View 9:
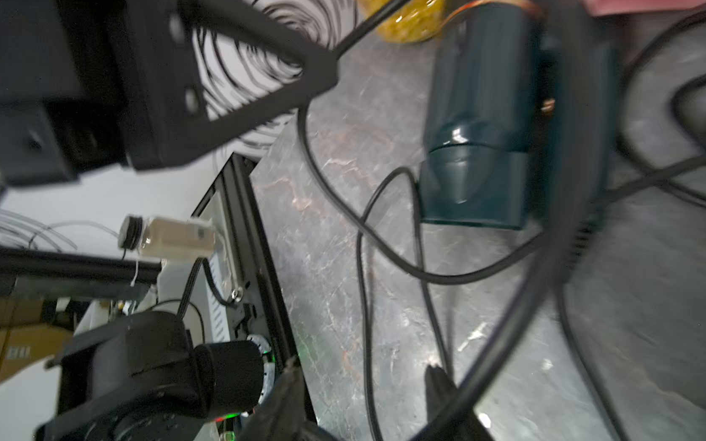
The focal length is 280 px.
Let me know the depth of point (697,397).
12.0 centimetres
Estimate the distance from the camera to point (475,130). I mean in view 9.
15.6 centimetres
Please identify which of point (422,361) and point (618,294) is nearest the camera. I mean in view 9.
Point (618,294)
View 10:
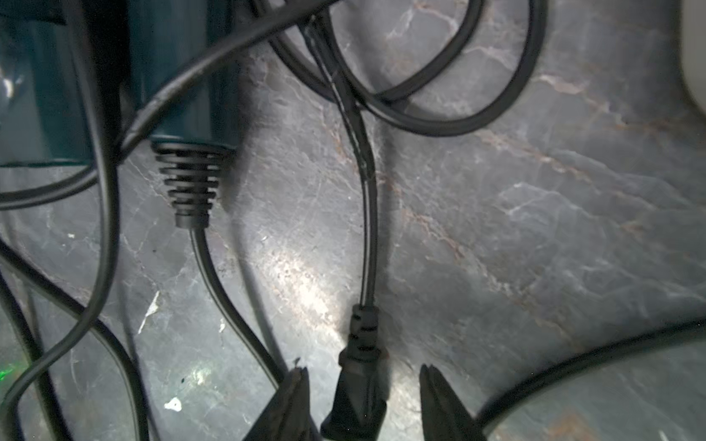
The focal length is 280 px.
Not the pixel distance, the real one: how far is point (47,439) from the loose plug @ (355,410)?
20.7 centimetres
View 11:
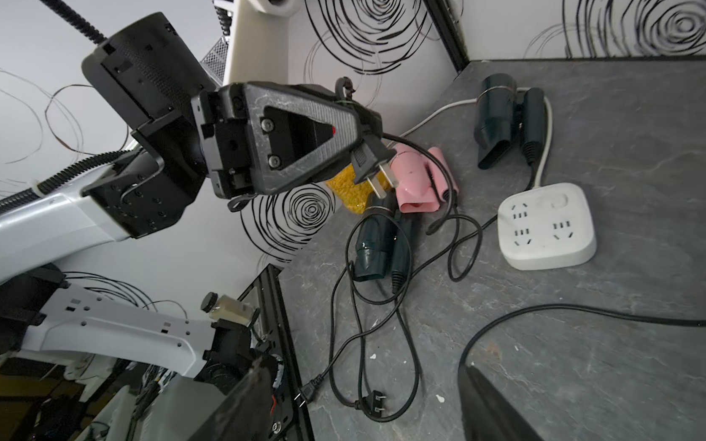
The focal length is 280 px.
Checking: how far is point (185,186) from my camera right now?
25.5 centimetres
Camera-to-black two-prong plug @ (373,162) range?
15.6 centimetres
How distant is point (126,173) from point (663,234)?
51.1 centimetres
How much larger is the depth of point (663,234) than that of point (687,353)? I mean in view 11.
5.0 centimetres
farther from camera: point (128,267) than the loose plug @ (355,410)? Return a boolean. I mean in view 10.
True
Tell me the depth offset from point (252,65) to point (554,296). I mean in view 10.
-2.3 centimetres
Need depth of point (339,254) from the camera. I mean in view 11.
61.7 centimetres
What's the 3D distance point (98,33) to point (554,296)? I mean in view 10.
17.1 centimetres
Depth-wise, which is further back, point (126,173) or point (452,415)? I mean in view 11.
Point (452,415)
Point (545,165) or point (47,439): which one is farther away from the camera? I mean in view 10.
Point (47,439)
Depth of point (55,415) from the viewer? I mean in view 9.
17.1 centimetres
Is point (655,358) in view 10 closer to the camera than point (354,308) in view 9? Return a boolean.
True
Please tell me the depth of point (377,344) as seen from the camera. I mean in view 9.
22.8 centimetres
